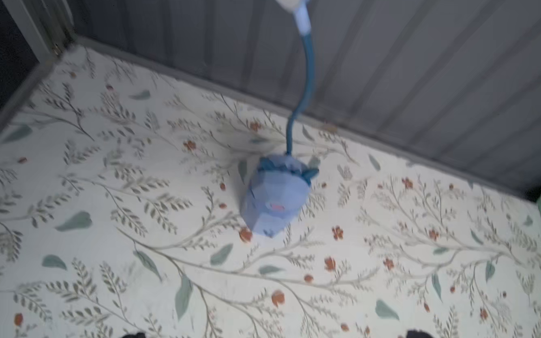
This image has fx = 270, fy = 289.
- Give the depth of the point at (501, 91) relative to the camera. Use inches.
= 13.5
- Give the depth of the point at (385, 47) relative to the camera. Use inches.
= 13.0
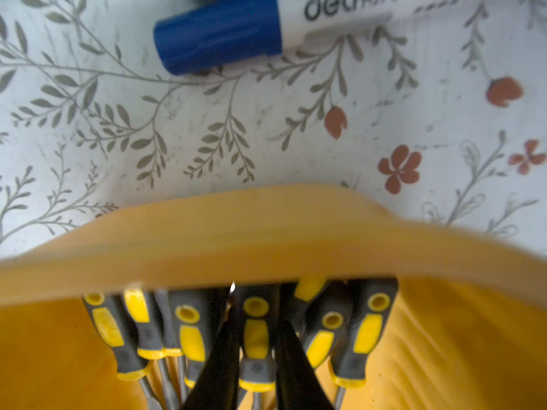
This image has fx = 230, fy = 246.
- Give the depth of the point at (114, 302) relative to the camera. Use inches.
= 3.8
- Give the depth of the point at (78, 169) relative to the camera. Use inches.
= 3.7
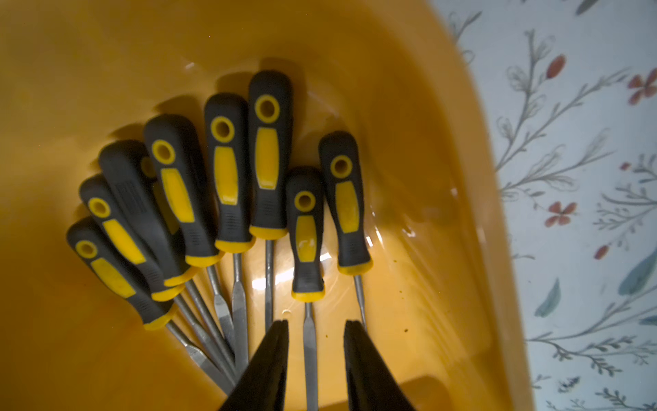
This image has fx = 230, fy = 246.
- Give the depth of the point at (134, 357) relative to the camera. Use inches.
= 4.9
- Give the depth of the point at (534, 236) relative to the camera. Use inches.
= 4.7
